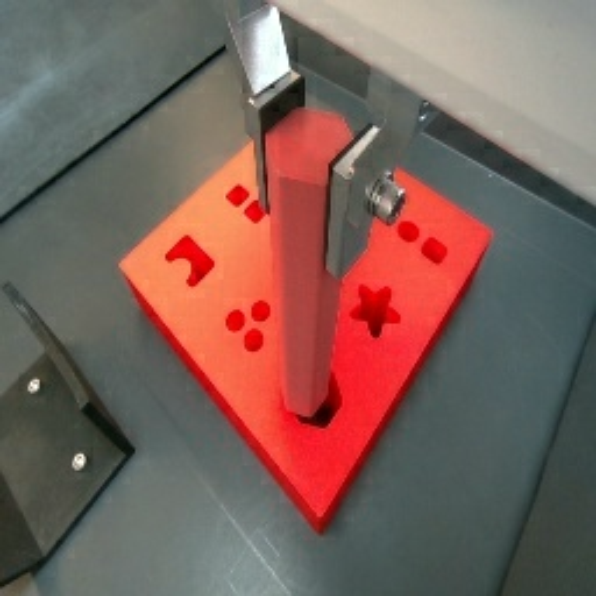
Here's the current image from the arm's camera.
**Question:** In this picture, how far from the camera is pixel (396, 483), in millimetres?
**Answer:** 270

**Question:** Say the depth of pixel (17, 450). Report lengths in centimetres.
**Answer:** 28.9

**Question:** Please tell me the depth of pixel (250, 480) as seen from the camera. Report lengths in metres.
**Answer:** 0.276

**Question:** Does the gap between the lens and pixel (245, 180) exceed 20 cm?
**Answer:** Yep.

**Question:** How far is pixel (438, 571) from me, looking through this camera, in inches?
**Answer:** 9.6

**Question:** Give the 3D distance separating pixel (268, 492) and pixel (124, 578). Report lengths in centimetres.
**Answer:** 10.8

